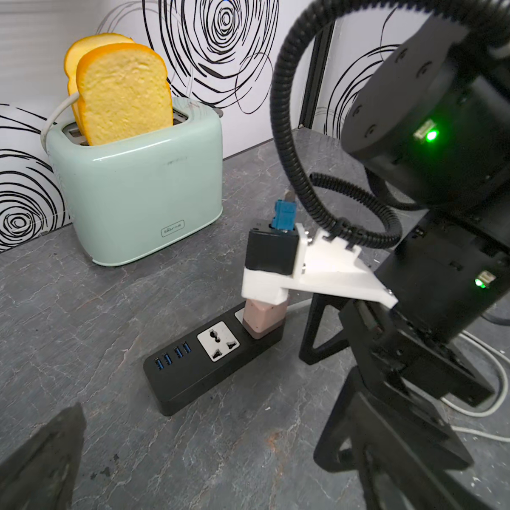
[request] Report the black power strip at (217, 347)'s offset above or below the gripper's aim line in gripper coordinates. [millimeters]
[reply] 123 down
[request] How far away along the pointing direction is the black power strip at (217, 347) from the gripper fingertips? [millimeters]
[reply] 161
